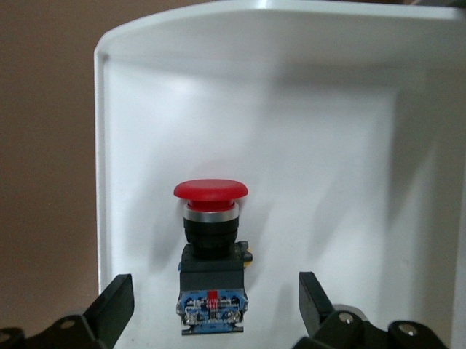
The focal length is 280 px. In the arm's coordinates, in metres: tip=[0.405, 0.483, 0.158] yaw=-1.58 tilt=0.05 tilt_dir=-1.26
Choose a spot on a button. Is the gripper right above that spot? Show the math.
Button: pixel (209, 239)
Going straight down, the gripper lands at: (216, 278)
Offset right in the image ≈ -0.002 m
Offset up in the image ≈ 0.029 m
Image right, in the arm's axes = (cos(yaw), sin(yaw)) = (cos(-1.58), sin(-1.58)) = (-0.009, -1.000)
Image up, in the arm's axes = (-sin(yaw), cos(yaw)) = (1.000, -0.009)
Move = offset right * image right + offset up * image up = -0.002 * (-0.009, -1.000) + 0.029 * (1.000, -0.009) = (0.029, 0.002) m
Target = tip + move = (0.405, 0.483) + (0.029, 0.002) = (0.434, 0.485) m
Distance to move = sqrt(0.029^2 + 0.002^2) = 0.029 m
Lined up (within 0.02 m)? 0.029 >= 0.02, so no
